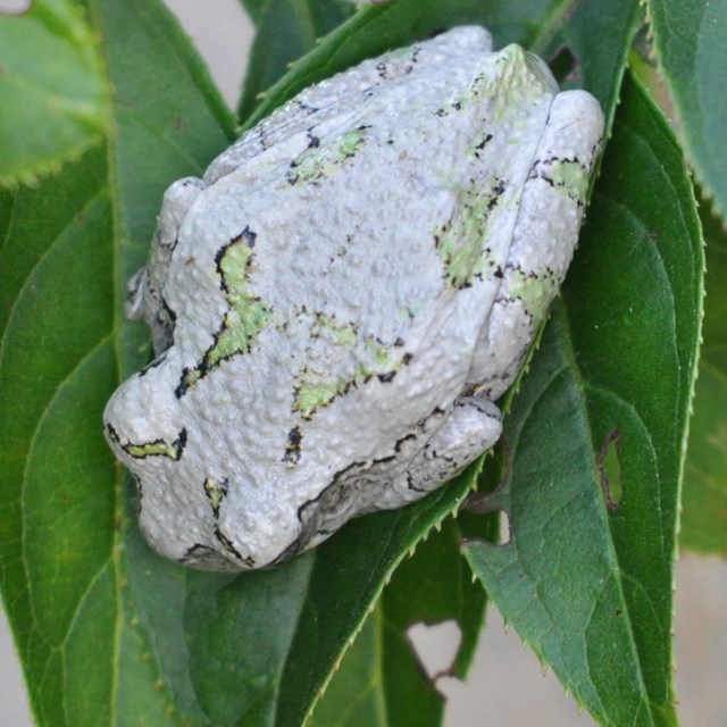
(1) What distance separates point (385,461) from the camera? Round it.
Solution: about 11 centimetres
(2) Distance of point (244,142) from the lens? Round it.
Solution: about 11 centimetres
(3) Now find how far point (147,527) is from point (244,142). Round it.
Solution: about 3 centimetres
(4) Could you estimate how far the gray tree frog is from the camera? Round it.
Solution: about 11 centimetres
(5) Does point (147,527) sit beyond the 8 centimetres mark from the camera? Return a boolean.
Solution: true
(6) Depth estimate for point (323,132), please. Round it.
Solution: about 11 centimetres
